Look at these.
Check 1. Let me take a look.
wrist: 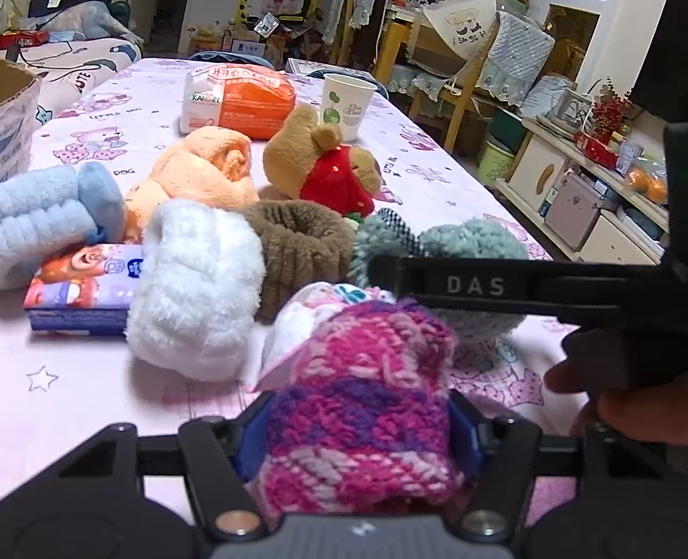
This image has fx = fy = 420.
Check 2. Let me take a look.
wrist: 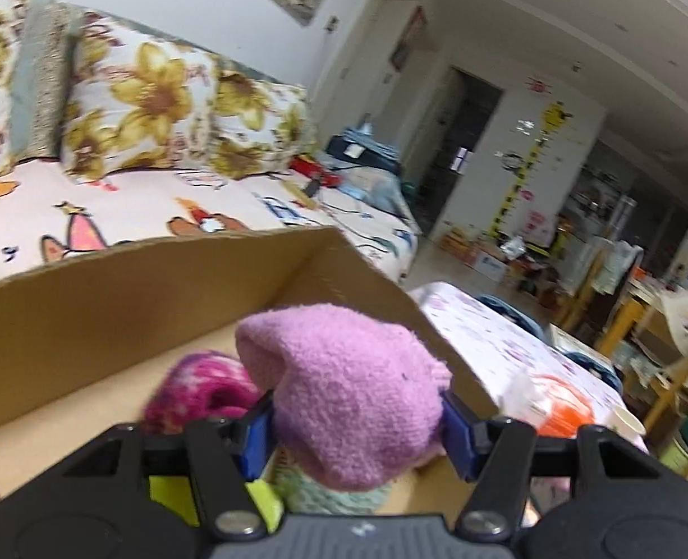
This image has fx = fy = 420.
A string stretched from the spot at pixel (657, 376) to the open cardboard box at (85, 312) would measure 2127 mm.
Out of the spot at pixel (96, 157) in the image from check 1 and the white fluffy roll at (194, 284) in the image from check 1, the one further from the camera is the spot at pixel (96, 157) in the image from check 1.
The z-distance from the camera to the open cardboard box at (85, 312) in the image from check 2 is 150 mm.
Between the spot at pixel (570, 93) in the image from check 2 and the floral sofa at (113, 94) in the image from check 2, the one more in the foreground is the floral sofa at (113, 94) in the image from check 2.
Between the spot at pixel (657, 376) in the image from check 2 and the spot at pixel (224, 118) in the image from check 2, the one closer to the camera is the spot at pixel (224, 118) in the image from check 2.
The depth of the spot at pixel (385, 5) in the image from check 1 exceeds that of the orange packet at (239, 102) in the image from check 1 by 1305 mm.
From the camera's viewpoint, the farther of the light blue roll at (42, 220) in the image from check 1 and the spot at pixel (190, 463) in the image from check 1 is the light blue roll at (42, 220) in the image from check 1.
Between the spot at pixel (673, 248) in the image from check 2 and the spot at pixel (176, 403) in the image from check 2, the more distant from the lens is the spot at pixel (673, 248) in the image from check 2.
